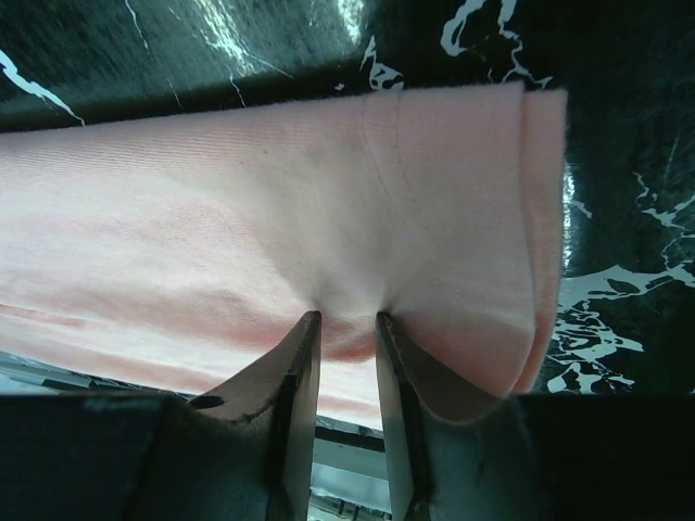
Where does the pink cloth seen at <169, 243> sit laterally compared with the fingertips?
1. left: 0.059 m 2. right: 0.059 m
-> 1
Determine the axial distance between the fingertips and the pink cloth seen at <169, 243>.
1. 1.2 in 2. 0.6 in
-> 2
